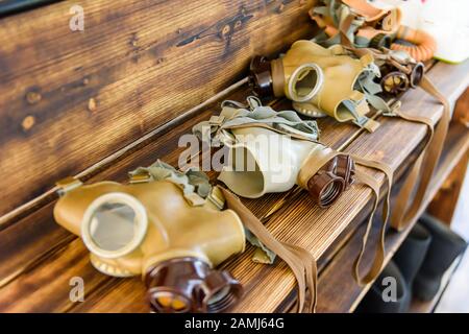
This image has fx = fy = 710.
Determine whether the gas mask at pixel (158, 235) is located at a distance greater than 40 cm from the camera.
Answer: Yes
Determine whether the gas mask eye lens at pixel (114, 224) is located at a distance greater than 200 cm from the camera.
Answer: No
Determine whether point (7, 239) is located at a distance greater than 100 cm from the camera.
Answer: No
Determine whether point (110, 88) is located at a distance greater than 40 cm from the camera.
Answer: Yes
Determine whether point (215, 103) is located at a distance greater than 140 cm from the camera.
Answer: No
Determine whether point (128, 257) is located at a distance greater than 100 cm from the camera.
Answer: No
